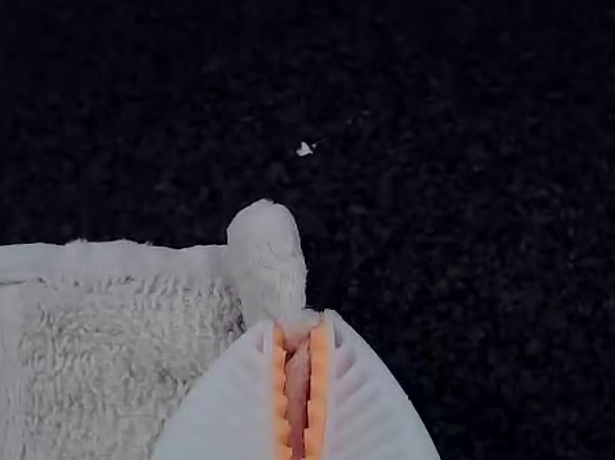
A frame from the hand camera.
Input: how far between the spot at 610,66 and the towel at pixel 112,351
A. 175 mm
B. 105 mm
Output: B
Input: how far between the spot at 53,380 and the spot at 217,203
A. 9 mm
B. 90 mm
C. 42 mm
D. 20 mm
Output: C
Input: how far between the spot at 15,75 and the spot at 175,391
A. 173 mm
B. 81 mm
Output: B
Input: how far between the spot at 72,311 and the spot at 488,172
A. 115 mm
B. 272 mm
C. 75 mm
D. 177 mm
Output: C
Input: How much greater is the camera distance to the spot at 15,75 than to the spot at 175,391?
A. 72 mm
B. 35 mm
C. 17 mm
D. 8 mm
Output: B
